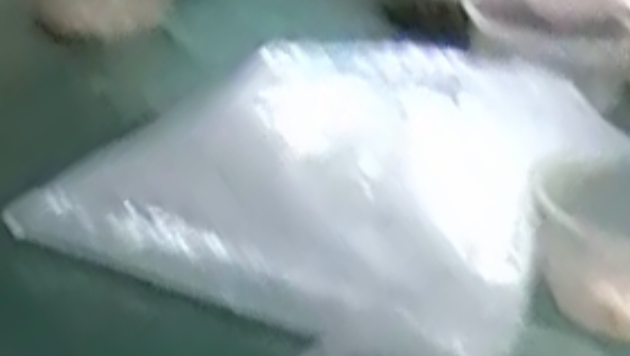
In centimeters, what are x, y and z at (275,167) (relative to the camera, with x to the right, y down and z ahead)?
(-2.0, -0.5, 73.1)

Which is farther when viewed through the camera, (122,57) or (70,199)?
(122,57)

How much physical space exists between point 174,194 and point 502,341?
19.1 cm

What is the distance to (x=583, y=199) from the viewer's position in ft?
2.360

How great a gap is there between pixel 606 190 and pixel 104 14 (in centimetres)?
31.6

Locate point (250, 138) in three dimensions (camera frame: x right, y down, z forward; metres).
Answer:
(-0.033, -0.020, 0.742)

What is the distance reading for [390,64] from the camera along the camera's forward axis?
2.642 ft

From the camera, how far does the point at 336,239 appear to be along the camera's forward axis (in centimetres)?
66.2

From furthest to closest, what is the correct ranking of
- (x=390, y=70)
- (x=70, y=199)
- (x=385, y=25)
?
(x=385, y=25), (x=390, y=70), (x=70, y=199)

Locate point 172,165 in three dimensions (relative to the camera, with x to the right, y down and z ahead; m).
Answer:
(-0.071, -0.006, 0.721)

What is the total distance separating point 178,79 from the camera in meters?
0.899

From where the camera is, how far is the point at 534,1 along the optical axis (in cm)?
101.3

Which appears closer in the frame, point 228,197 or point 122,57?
point 228,197

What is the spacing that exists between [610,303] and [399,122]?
149 mm

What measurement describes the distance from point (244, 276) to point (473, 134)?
0.549ft

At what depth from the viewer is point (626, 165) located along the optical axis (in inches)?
28.69

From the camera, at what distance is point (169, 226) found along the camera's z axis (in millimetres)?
652

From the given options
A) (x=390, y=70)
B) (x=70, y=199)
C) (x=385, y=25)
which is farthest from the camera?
(x=385, y=25)

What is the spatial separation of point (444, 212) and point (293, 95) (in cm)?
12.9

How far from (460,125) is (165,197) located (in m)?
0.155

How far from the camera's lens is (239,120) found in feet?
2.467

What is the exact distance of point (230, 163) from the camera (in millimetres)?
733
